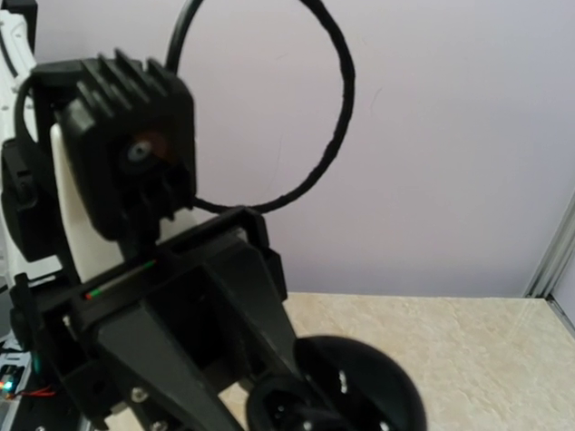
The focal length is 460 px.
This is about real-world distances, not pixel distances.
The distance separating point x=116, y=307 and point x=333, y=165 is roughly fifty-two centimetres.
Along the camera's viewing axis, point x=333, y=165 is sixty-five centimetres out.
The straight-line distance between point x=126, y=102 and point x=122, y=187 is three centimetres.
Comparing how far point x=338, y=267 and point x=254, y=96 are from the camera, the nearer is point x=254, y=96.
As the crow flies, point x=338, y=267 to point x=254, y=96 is thirty-one centimetres.
